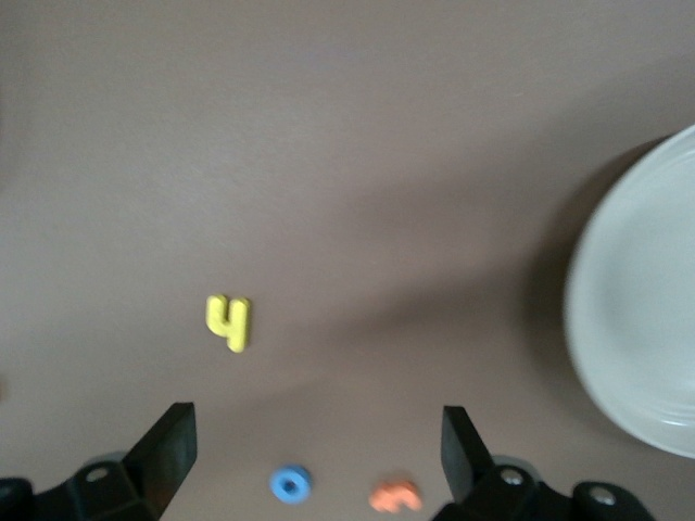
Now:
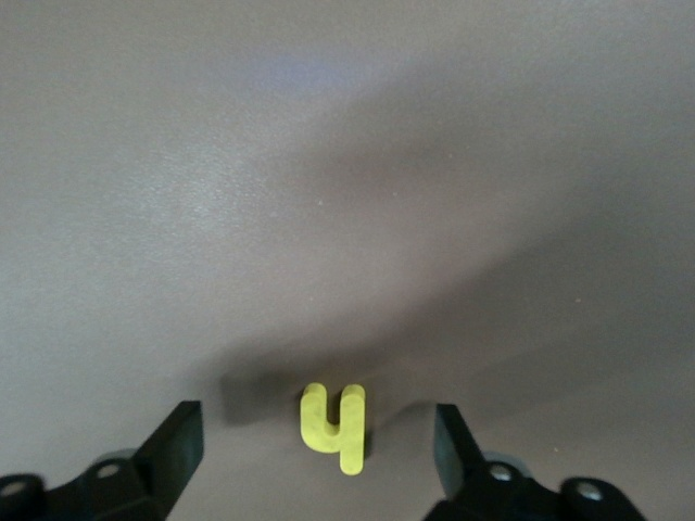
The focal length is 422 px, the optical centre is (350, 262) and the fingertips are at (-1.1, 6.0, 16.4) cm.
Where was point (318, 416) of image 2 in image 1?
[218, 312]
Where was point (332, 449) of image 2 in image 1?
[225, 335]
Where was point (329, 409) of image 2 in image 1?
[224, 308]
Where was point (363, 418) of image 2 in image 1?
[244, 316]
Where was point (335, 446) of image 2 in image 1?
[226, 333]
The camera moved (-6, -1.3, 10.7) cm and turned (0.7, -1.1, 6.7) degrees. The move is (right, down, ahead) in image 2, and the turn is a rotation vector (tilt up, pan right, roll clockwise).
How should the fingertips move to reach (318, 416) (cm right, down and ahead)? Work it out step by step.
In image 1: (218, 312)
Lens distortion: small
Corrected for the turn = (218, 312) rotated by (-0.7, 1.1, -6.7) degrees = (234, 331)
Disparity in y = 331 - 416 = -85 px
Pixels from centre = 331 - 262 = 69 px
Depth = (focal length * move down - pixels from centre * move ahead) / disparity = (422 * (-1.3) - 69 * 10.7) / (-85) = (-548.6 - 738.3) / (-85) = -1286.9 / (-85) = 15.1 cm
Right of the camera = (x - centre x) * depth / focal length = (318 - 350) * 15.1 / 422 = -1.1 cm
Down from the camera = (y - centre y) * depth / focal length = (416 - 262) * 15.1 / 422 = 5.5 cm
Offset = (right, down, depth) - fingertips = (-1.1, 5.5, 15.1) - (-1.1, 6.0, 16.4) = (0.0, -0.5, -1.3) cm
Between the fingers? yes
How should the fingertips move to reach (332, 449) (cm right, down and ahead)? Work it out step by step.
In image 1: (225, 335)
Lens distortion: small
Corrected for the turn = (225, 335) rotated by (-0.7, 1.1, -6.7) degrees = (243, 353)
Disparity in y = 353 - 449 = -96 px
Pixels from centre = 353 - 262 = 91 px
Depth = (focal length * move down - pixels from centre * move ahead) / disparity = (422 * (-1.3) - 91 * 10.7) / (-96) = (-548.6 - 973.7) / (-96) = -1522.3 / (-96) = 15.9 cm
Right of the camera = (x - centre x) * depth / focal length = (332 - 350) * 15.9 / 422 = -0.7 cm
Down from the camera = (y - centre y) * depth / focal length = (449 - 262) * 15.9 / 422 = 7.0 cm
Offset = (right, down, depth) - fingertips = (-0.7, 7.0, 15.9) - (-1.1, 6.0, 16.4) = (0.4, 1.0, -0.5) cm
Between the fingers? maybe
